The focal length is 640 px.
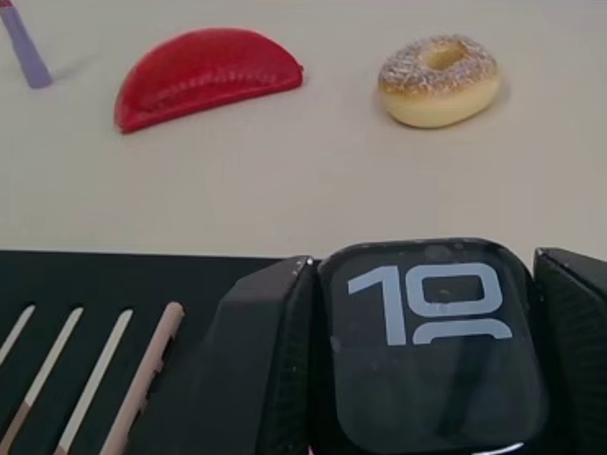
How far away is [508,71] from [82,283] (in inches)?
17.42

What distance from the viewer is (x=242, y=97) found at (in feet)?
1.646

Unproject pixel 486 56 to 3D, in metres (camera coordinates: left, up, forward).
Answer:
(-0.133, 0.125, 0.456)

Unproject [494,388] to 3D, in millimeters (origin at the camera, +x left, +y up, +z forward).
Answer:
(-24, -20, 80)

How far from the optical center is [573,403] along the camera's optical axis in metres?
0.077

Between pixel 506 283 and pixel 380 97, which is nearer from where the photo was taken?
pixel 506 283

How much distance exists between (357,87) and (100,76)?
22.3 cm

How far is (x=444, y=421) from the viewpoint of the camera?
3.07 inches

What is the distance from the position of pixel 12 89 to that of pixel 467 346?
1.834 feet

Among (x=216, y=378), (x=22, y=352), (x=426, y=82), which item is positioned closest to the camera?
(x=216, y=378)

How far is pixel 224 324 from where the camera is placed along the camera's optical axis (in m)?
0.073

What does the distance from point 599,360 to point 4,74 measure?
0.606 meters

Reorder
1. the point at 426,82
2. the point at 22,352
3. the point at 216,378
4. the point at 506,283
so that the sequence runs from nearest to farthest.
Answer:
the point at 216,378 → the point at 506,283 → the point at 22,352 → the point at 426,82

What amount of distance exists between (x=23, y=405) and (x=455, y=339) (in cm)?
7.1

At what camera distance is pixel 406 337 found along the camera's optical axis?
8.5 cm

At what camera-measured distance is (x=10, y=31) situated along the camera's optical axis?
0.521 m

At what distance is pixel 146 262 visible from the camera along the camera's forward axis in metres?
0.124

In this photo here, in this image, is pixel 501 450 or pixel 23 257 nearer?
pixel 501 450

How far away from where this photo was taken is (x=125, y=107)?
0.483 m

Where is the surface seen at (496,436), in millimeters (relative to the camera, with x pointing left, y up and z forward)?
(-23, -25, 76)

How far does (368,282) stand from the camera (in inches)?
3.64

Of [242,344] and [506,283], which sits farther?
[506,283]
